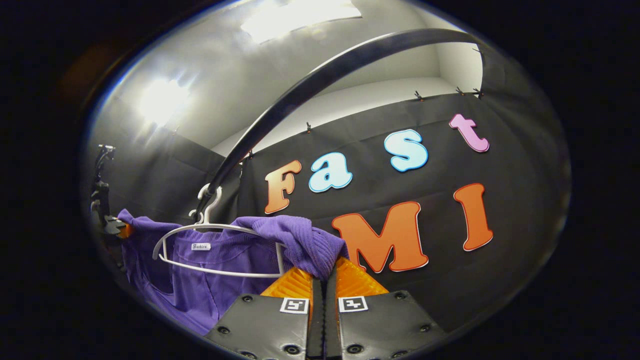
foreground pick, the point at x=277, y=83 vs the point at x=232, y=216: point at x=232, y=216
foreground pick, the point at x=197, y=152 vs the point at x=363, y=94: point at x=197, y=152
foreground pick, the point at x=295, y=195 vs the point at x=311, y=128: point at x=295, y=195
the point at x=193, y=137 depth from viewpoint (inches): 85.9
